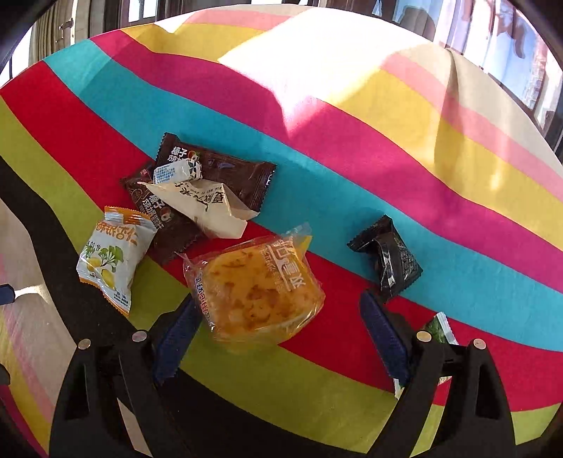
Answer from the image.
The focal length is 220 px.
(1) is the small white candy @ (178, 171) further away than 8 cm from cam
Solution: yes
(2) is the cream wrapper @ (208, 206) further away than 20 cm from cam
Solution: no
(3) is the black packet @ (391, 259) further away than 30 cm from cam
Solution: no
